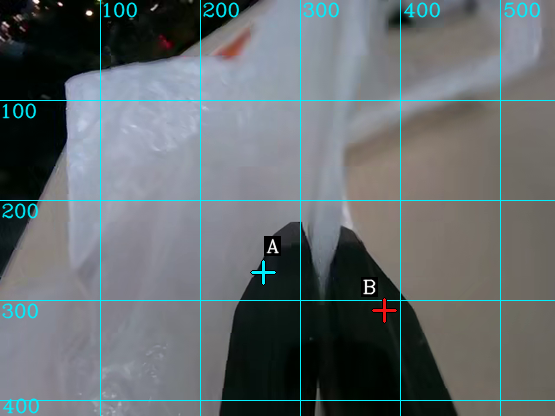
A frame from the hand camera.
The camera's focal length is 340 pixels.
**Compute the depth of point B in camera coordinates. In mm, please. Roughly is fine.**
approximately 61 mm

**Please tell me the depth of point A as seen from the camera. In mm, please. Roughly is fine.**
approximately 71 mm

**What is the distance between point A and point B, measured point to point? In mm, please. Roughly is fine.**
approximately 25 mm

